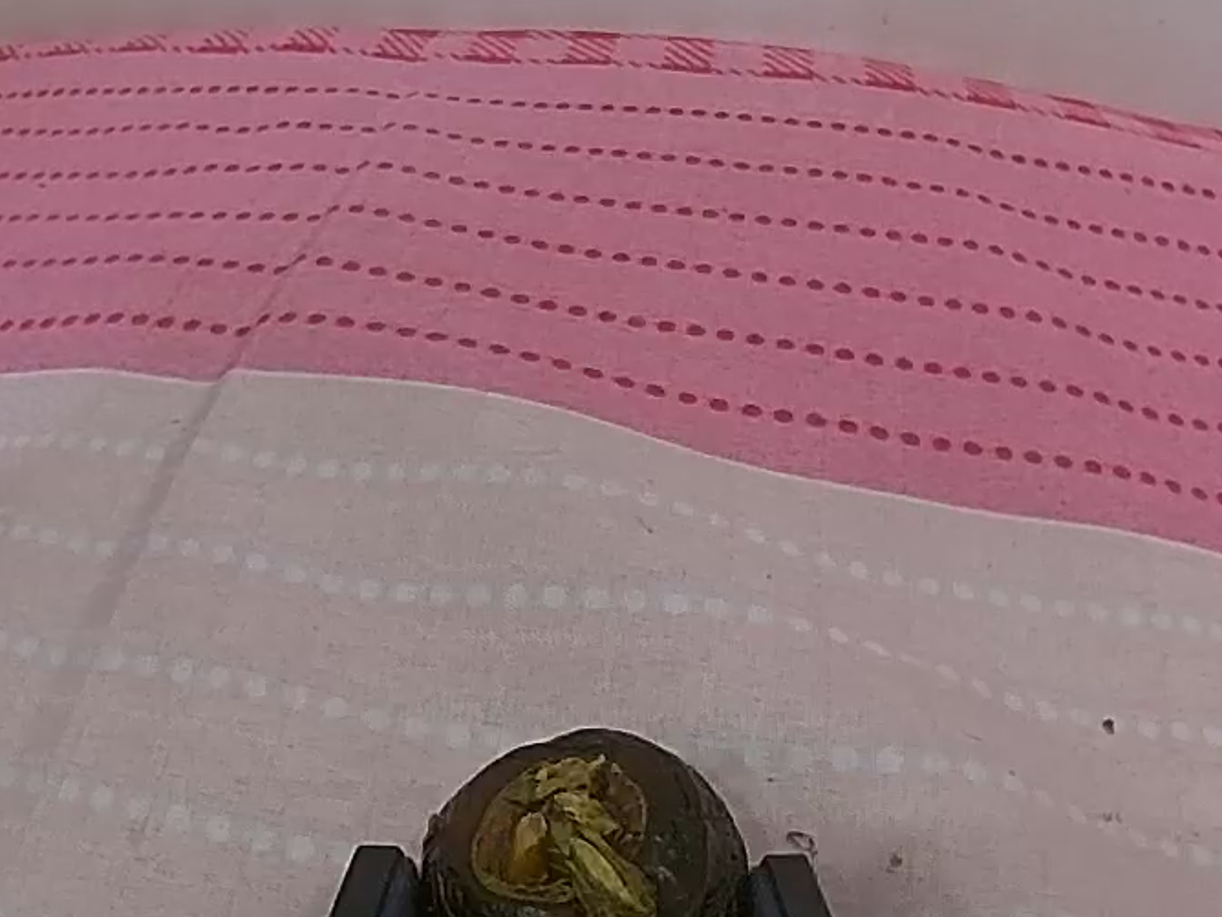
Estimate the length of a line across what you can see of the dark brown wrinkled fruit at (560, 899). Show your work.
Real size ≈ 3.3 cm
Edge pixels: (423, 899), (743, 899)
Size in the image = 743 − 423 = 320 px
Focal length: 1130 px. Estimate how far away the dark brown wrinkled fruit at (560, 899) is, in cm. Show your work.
Depth = focal length × real size / size in the image = 1130 × 3.3 / 320 = 11.7 cm
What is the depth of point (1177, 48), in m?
0.248
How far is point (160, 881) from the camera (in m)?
0.128
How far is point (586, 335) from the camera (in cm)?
19.4
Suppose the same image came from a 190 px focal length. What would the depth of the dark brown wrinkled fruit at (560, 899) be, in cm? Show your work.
Depth = focal length × real size / size in the image = 190 × 3.3 / 320 = 2.0 cm
